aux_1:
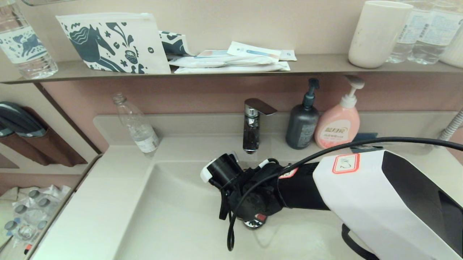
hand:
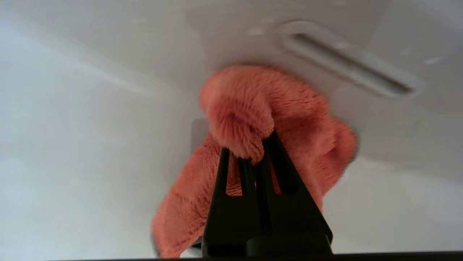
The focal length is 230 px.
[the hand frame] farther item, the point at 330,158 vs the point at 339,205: point at 339,205
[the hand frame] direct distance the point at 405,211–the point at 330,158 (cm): 9.2
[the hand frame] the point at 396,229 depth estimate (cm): 19.1
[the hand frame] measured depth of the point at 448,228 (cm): 18.8
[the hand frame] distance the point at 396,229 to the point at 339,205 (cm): 5.6
